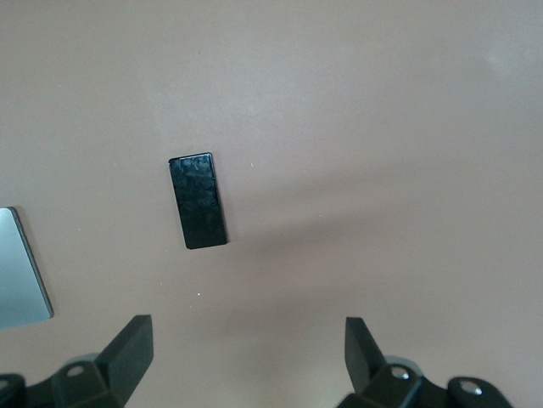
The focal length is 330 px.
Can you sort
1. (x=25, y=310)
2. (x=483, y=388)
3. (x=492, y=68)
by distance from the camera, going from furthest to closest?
(x=25, y=310)
(x=492, y=68)
(x=483, y=388)

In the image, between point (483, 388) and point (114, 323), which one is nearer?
point (483, 388)

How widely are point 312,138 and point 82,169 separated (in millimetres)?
387

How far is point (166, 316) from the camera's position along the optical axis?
598 millimetres

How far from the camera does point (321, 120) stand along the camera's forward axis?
53.5 centimetres

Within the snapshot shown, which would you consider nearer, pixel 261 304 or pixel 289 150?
pixel 289 150

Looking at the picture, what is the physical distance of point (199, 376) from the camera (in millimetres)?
622

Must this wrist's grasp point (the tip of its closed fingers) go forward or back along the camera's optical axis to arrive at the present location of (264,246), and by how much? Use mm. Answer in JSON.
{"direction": "forward", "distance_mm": 410}

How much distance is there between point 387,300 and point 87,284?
541 mm

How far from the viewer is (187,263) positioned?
579 mm

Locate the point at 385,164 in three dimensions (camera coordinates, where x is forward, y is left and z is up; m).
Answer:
(0.549, -0.188, 0.068)

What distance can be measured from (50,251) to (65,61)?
319 mm

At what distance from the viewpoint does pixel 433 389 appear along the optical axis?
10.4 cm

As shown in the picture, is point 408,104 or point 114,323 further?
point 114,323

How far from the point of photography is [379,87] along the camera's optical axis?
1.726ft

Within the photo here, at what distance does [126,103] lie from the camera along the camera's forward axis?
20.76 inches

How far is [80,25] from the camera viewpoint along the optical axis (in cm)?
50.5

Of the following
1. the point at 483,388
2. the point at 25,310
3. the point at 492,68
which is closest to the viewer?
the point at 483,388

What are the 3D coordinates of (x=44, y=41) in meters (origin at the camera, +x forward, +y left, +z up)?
(0.509, 0.359, 0.256)

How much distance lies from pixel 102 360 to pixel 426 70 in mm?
576

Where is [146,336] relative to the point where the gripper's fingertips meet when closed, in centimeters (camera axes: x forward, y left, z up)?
(-2.0, 4.5, 0.2)

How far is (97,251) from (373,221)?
484 millimetres

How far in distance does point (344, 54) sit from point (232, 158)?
9.56 inches

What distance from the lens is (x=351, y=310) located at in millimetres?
598

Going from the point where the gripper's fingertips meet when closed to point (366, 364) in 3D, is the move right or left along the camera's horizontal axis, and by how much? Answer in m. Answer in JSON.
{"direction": "right", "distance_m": 0.043}

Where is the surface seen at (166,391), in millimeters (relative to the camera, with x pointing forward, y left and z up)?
(627, 206, -358)

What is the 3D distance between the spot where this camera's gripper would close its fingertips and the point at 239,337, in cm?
48.2
